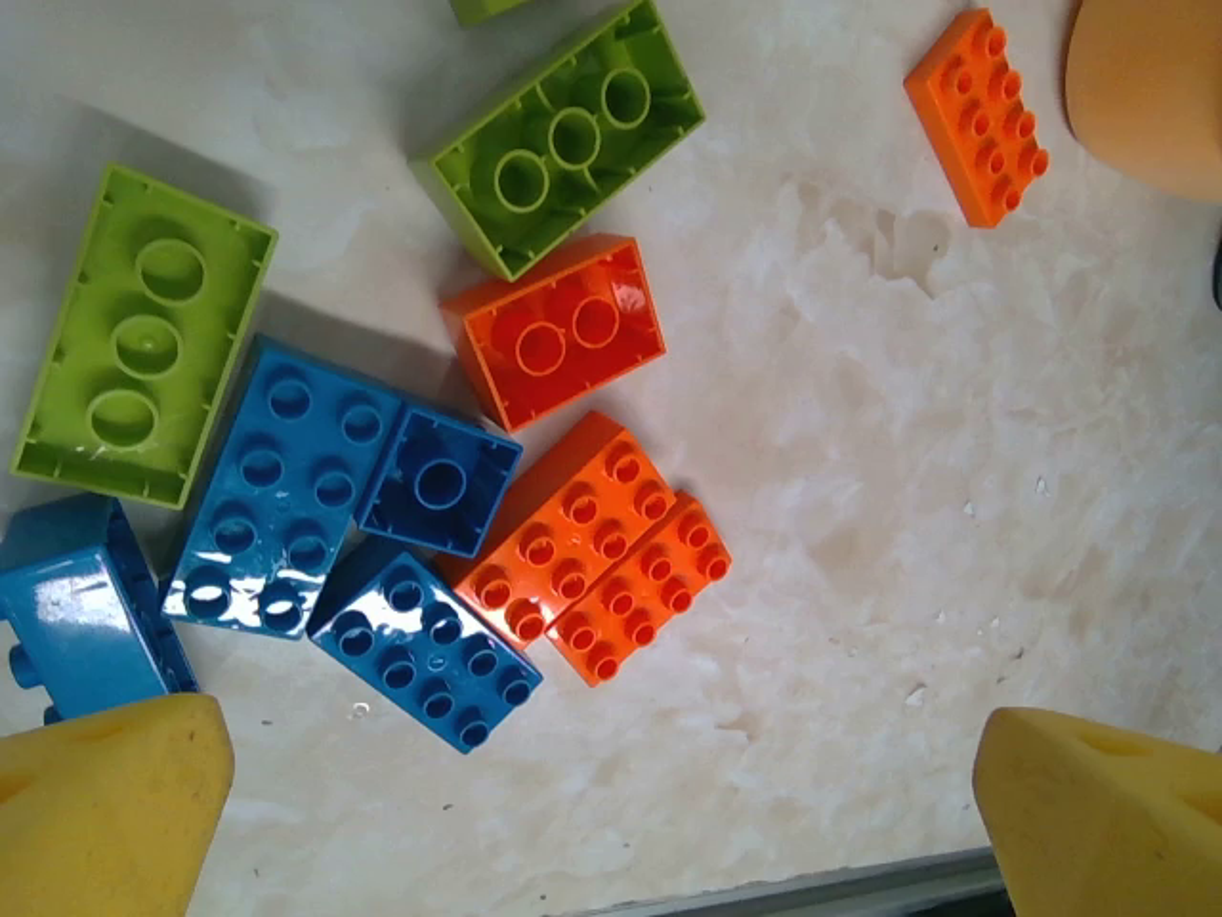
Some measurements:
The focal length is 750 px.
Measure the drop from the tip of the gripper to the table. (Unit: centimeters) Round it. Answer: roughly 12 centimeters
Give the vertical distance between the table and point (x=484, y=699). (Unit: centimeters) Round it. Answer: roughly 2 centimeters
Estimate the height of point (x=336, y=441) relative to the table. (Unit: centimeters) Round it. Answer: roughly 2 centimeters
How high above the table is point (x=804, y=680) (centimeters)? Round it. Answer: roughly 0 centimeters
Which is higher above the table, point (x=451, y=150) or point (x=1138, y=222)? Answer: point (x=451, y=150)
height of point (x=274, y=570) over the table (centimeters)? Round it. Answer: roughly 2 centimeters
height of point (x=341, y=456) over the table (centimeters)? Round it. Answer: roughly 2 centimeters
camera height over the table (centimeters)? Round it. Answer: roughly 19 centimeters
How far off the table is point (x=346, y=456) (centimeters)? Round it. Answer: roughly 2 centimeters
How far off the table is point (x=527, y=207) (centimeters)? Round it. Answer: roughly 2 centimeters
